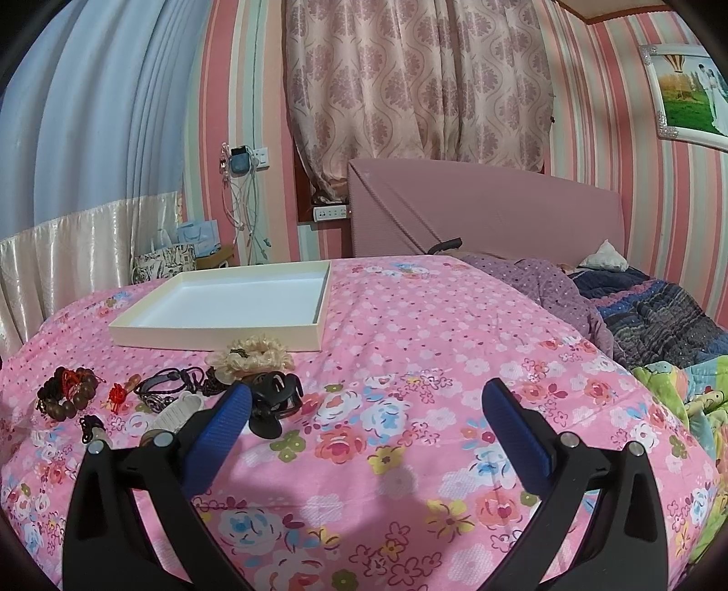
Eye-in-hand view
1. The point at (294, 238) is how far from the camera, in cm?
approximately 120.4 centimeters
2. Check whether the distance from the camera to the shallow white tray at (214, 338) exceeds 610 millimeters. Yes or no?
no
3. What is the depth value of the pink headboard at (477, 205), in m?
approximately 1.162 meters
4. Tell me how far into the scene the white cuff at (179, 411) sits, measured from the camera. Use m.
approximately 0.187 meters
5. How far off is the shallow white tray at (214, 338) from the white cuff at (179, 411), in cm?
approximately 11.3 centimeters
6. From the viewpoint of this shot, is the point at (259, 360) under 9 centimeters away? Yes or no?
no
